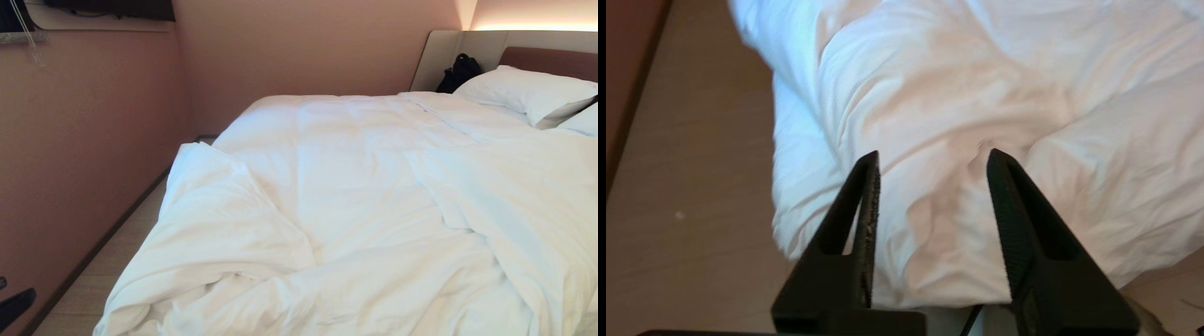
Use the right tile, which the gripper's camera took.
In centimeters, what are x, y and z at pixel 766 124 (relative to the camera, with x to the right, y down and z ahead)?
(-53.9, -17.1, 125.0)

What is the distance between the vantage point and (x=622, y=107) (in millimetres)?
1230

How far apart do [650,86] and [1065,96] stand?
160.2 cm

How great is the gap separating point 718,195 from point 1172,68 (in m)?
1.208

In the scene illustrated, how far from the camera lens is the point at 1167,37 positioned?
1.842 feet

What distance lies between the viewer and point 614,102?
47.44 inches

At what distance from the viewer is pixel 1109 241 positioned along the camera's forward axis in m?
0.368

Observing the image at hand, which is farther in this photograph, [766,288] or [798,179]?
[766,288]

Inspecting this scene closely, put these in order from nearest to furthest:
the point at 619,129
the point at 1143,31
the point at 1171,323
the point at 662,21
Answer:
the point at 1143,31 < the point at 1171,323 < the point at 619,129 < the point at 662,21

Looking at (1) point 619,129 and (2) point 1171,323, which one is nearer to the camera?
(2) point 1171,323

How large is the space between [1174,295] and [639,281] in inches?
60.52

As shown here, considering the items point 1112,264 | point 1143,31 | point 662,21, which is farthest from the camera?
point 662,21

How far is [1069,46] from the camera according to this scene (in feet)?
1.822

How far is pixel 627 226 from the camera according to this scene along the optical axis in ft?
3.230

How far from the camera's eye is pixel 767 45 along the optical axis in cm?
49.7

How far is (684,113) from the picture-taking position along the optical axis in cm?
126.8

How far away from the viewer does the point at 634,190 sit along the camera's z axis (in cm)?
105.7

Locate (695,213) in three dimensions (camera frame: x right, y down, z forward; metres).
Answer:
(-0.671, 0.149, 1.017)

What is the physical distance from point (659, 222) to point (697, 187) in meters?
0.150

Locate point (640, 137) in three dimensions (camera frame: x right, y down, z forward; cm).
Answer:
(-99.0, -11.5, 119.2)

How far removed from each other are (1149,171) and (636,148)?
1.498 m

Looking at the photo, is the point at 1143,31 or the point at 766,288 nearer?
the point at 1143,31

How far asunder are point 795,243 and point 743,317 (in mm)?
592
